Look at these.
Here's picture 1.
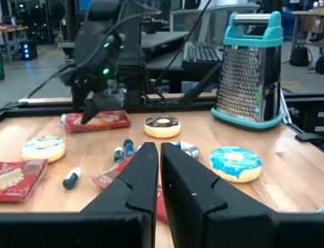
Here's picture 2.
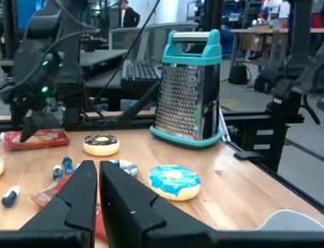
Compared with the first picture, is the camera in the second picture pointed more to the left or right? right
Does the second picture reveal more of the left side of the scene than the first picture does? no
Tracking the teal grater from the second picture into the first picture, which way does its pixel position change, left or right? right
